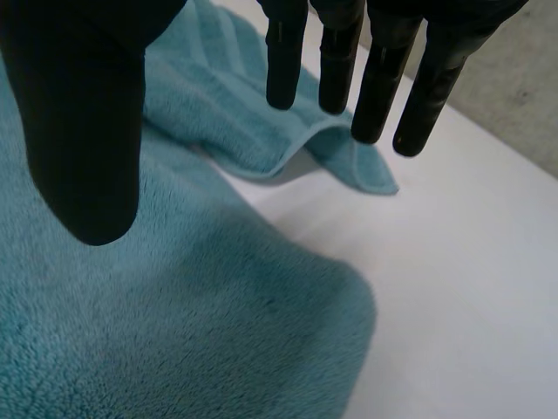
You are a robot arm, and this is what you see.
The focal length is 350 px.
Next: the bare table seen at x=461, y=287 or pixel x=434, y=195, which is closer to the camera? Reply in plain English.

Weighing the bare table seen at x=461, y=287 against pixel x=434, y=195 for camera distance, the nearer is the bare table seen at x=461, y=287.

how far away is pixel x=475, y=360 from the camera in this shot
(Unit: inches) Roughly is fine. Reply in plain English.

From where the picture was taken, pixel x=475, y=360 is about 12 inches away.

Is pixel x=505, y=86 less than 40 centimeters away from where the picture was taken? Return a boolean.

False

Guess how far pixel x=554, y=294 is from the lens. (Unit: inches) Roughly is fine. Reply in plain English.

Seen from the camera, pixel x=554, y=294 lies at a depth of 15 inches.

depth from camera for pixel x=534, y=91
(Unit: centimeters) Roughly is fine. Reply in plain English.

Pixel x=534, y=91 is at a depth of 55 centimeters.

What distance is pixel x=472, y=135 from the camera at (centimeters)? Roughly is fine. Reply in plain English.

In this image, the depth of pixel x=472, y=135 is roughly 57 centimeters.

